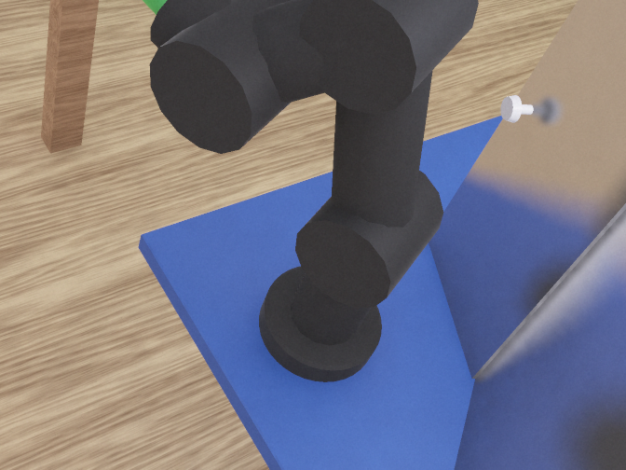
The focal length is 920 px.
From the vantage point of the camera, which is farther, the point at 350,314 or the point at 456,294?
the point at 456,294

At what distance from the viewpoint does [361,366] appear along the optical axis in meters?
1.011

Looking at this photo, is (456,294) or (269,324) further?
(456,294)

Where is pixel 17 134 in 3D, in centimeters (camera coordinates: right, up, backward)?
(-64.0, 21.7, -199.5)

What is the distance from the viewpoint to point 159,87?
2.511 feet

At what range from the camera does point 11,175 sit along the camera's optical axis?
1928 mm

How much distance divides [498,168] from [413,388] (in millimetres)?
263

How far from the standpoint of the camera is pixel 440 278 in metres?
1.133

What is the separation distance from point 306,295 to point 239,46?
319 millimetres

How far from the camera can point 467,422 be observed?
1016 mm

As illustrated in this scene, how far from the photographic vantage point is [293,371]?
994 millimetres

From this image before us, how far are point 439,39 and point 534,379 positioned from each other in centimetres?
34.1

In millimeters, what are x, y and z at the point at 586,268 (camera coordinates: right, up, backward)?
(252, -31, -847)

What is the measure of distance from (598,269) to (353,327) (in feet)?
0.900

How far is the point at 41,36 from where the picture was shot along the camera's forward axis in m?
2.185

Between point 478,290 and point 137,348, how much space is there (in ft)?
2.993

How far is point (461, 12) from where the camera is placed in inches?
28.57

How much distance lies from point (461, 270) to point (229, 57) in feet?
1.560

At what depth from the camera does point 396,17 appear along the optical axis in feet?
2.177

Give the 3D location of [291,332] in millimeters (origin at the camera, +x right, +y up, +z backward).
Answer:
(-24, -105, -990)
